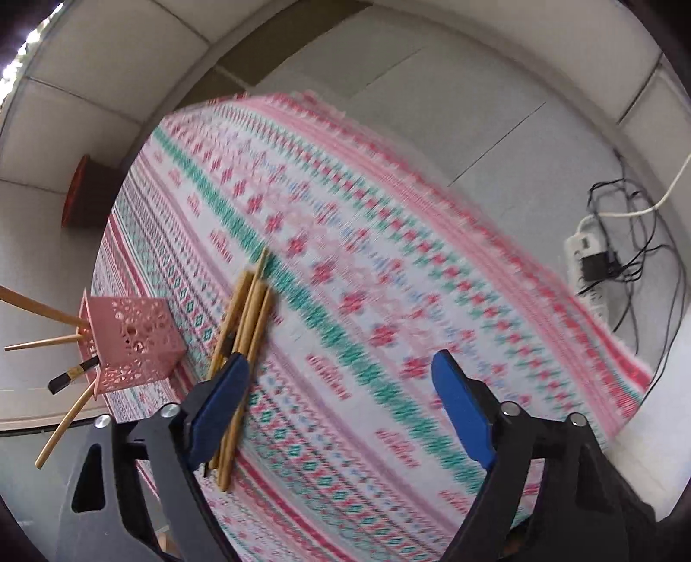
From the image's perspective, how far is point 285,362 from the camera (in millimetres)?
187

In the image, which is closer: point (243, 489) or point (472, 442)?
point (472, 442)

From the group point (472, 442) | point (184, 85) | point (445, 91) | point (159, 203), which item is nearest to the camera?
point (472, 442)

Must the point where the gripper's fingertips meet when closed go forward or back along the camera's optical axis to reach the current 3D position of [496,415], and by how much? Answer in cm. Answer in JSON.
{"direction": "back", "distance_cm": 6.0}

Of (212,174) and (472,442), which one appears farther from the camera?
(212,174)

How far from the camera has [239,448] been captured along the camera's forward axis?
20.3 centimetres

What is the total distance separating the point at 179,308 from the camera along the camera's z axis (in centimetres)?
23.5

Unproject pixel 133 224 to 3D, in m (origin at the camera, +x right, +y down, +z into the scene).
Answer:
(-0.292, -0.086, 0.282)

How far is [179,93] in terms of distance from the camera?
676mm

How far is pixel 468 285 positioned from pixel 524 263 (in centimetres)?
4.4

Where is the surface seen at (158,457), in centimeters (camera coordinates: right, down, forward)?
(-4.8, 4.5, 4.7)

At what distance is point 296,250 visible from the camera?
187mm

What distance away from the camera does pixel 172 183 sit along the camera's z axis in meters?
0.258

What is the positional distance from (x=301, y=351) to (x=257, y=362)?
42mm

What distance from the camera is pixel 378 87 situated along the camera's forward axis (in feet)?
1.467

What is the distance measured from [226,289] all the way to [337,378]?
0.385 feet

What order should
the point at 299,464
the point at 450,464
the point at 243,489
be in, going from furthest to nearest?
the point at 243,489
the point at 299,464
the point at 450,464

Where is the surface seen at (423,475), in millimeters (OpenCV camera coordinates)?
(58, 133, 145)

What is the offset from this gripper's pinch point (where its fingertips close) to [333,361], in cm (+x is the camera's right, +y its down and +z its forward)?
(-0.6, 1.4, 4.5)

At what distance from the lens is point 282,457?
0.605 ft

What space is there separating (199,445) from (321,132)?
0.215m

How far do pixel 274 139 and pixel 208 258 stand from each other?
12.2 centimetres

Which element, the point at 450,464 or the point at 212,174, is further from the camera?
the point at 212,174

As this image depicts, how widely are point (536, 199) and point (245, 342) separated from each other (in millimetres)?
464

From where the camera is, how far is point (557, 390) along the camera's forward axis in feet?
0.381

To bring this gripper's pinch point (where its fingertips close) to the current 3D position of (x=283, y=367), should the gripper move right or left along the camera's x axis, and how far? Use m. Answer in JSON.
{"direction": "left", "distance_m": 0.044}

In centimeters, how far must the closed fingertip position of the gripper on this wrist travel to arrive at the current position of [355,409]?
6.0
